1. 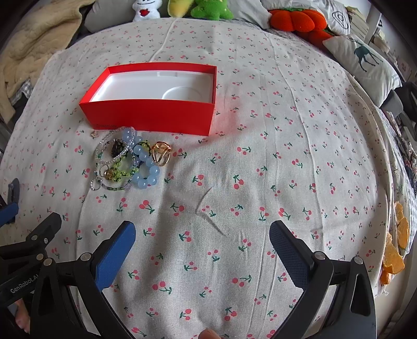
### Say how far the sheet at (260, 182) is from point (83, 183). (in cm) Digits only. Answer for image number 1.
22

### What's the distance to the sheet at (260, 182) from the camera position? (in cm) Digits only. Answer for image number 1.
18

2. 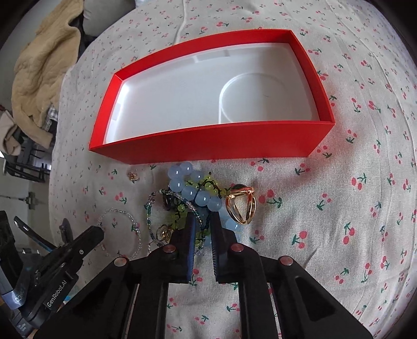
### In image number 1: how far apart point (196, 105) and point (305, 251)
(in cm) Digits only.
16

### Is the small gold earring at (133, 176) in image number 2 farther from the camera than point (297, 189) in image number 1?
no

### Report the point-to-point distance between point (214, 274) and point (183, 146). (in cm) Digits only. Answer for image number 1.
15

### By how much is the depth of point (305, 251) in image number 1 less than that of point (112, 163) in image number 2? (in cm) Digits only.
11

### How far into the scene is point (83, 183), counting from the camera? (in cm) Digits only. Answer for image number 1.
17

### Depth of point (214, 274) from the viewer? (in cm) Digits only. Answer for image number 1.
13

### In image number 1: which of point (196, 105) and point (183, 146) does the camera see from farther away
point (183, 146)

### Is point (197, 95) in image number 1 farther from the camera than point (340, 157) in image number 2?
yes

